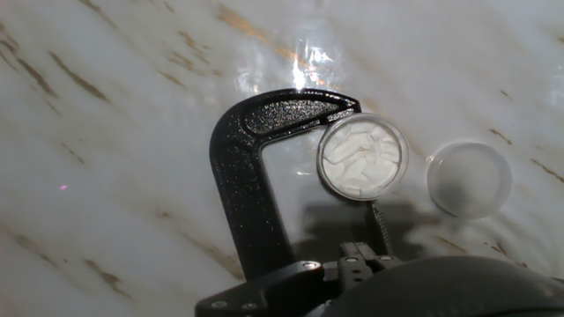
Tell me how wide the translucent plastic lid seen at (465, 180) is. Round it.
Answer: approx. 7 cm
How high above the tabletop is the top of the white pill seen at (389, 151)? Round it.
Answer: approx. 6 cm
